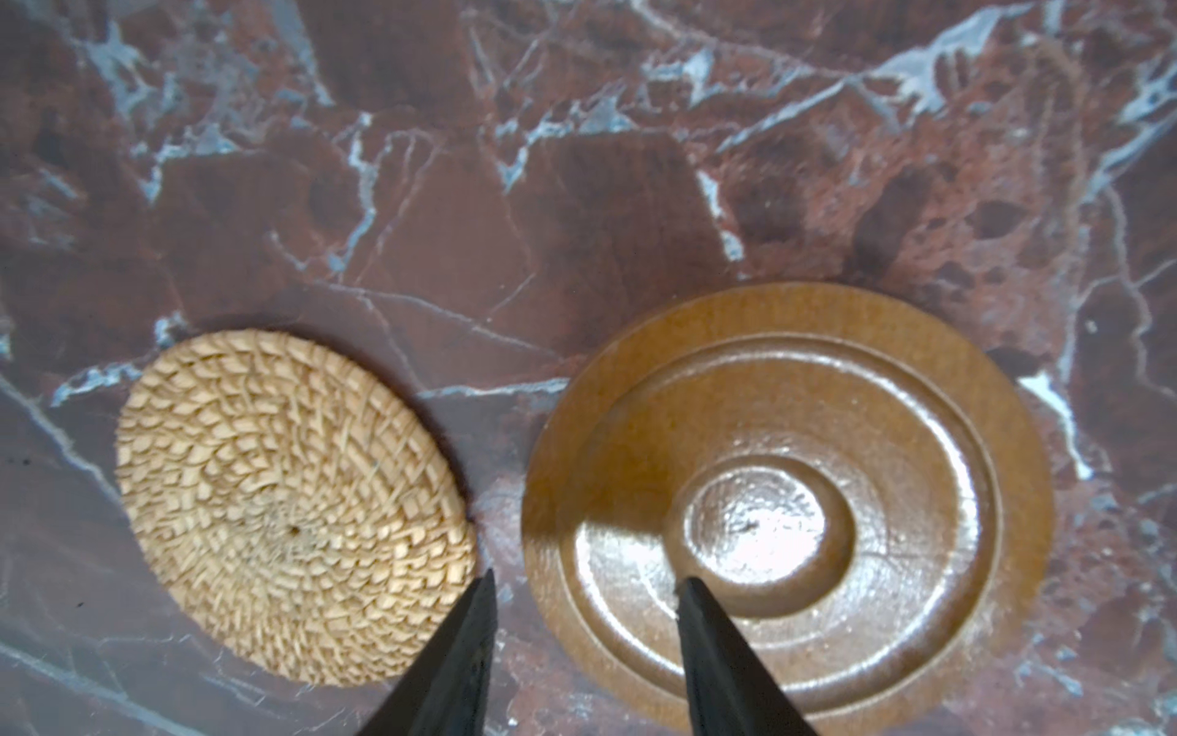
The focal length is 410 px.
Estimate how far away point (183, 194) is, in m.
0.098
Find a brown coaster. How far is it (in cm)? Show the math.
Location: (791, 446)
Endpoints: (524, 500), (1052, 515)
Apparent size = sqrt((1052 - 524)^2 + (515 - 500)^2) = 528 px
Real size ≈ 10.6 cm
Depth = focal length * real size / apparent size = 410 * 10.6 / 528 = 8.2 cm
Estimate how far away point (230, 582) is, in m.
0.126
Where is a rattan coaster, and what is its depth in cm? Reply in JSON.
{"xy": [292, 499], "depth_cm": 11.3}
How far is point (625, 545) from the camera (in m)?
0.098
